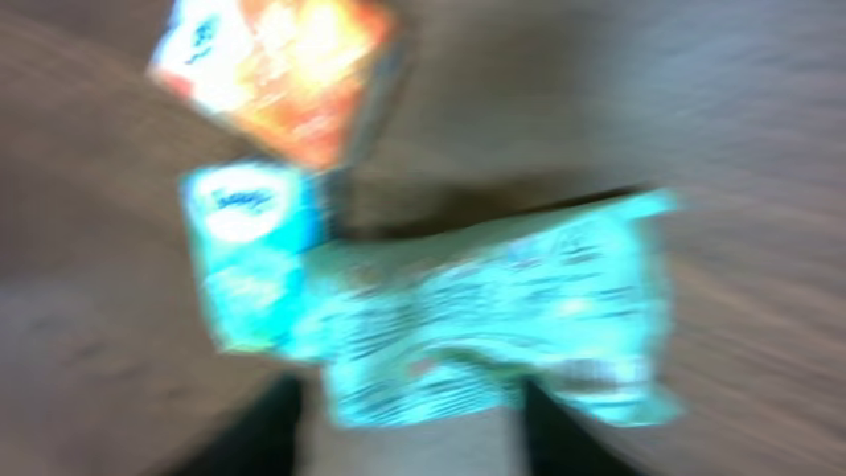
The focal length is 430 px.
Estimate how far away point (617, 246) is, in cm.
12.1
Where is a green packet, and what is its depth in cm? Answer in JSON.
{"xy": [500, 302], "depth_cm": 13.1}
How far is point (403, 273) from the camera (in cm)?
13.5
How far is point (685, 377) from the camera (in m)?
0.151
